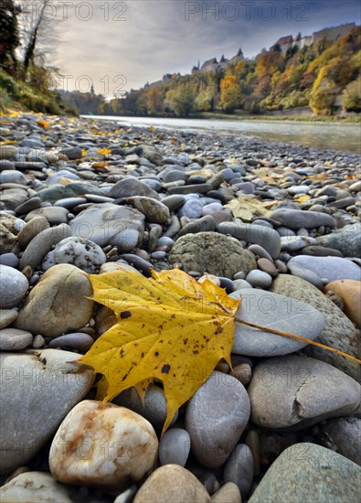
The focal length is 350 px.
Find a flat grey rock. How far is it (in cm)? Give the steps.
Location: (217, 418)
Edges: (207, 466), (227, 374)
Span in pixels = √((227 - 207)² + (466 - 374)²) = 94 px
True span ≈ 7.8 cm
Distance from the camera = focal length · true span / span in pixels = 350 · 7.8 / 94 = 29.0 cm
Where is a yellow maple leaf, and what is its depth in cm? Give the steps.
Location: (161, 333)
Edges: (79, 360), (234, 313)
Span in pixels = √((234 - 79)² + (360 - 313)²) = 162 px
True span ≈ 14.5 cm
Distance from the camera = focal length · true span / span in pixels = 350 · 14.5 / 162 = 31.3 cm
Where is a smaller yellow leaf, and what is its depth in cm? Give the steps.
Location: (248, 208)
Edges: (225, 205), (270, 211)
Span in pixels = √((270 - 225)² + (211 - 205)²) = 45 px
True span ≈ 8.5 cm
Distance from the camera = focal length · true span / span in pixels = 350 · 8.5 / 45 = 66.1 cm
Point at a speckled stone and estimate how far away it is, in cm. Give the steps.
Location: (102, 446)
Edges: (50, 451), (157, 441)
Span in pixels = √((157 - 50)² + (451 - 441)²) = 107 px
True span ≈ 7.8 cm
Distance from the camera = focal length · true span / span in pixels = 350 · 7.8 / 107 = 25.5 cm
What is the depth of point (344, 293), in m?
0.422
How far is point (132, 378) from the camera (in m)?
0.285
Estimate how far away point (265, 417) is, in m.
0.297
